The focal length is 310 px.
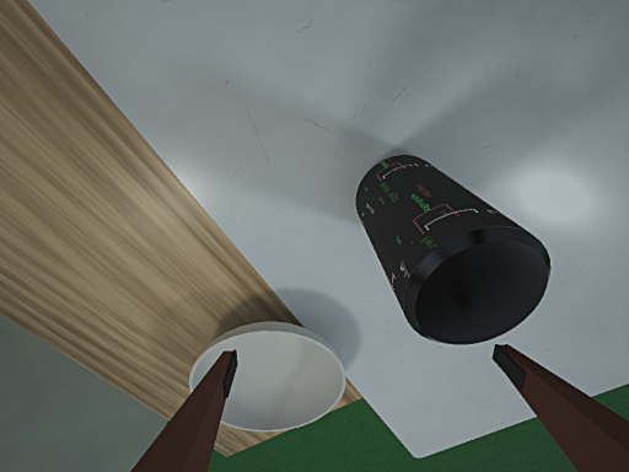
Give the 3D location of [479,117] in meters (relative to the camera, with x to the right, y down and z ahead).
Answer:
(0.116, -0.084, 0.217)

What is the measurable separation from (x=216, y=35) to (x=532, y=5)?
19.2 cm

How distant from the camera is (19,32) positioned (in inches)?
6.95

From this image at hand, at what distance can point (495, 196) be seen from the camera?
248 mm

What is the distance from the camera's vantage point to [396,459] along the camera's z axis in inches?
86.96

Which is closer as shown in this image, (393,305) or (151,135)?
(151,135)

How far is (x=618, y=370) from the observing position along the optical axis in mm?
373

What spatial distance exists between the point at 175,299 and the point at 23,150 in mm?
150

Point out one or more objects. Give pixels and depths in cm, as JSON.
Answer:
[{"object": "can", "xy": [450, 253], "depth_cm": 12.3}, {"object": "bowl", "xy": [275, 376], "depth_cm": 32.8}]

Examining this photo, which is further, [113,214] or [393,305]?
[393,305]

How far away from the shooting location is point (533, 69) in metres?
0.20

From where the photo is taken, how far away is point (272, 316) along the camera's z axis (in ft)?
0.96

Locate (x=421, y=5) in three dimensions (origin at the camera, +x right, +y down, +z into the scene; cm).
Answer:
(6.4, -13.7, 18.3)

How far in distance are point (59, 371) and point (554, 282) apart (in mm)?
627

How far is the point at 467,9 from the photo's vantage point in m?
0.19

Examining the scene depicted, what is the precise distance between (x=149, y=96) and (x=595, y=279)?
41.3cm

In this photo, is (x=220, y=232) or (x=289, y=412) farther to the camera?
(x=289, y=412)

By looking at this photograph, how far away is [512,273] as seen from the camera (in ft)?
0.42
